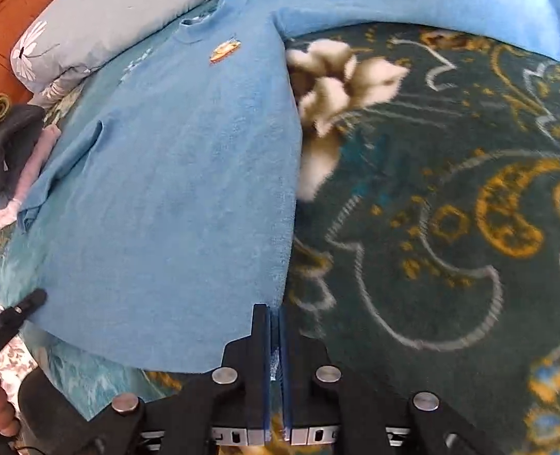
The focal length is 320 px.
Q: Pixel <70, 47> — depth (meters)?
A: 0.627 m.
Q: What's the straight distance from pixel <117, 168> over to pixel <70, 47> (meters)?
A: 0.675 m.
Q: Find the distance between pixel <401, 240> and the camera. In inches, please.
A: 5.5 in.
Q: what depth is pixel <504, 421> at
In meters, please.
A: 0.084 m.
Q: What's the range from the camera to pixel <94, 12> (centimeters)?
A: 72.1 cm.
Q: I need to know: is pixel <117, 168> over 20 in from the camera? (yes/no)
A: No.
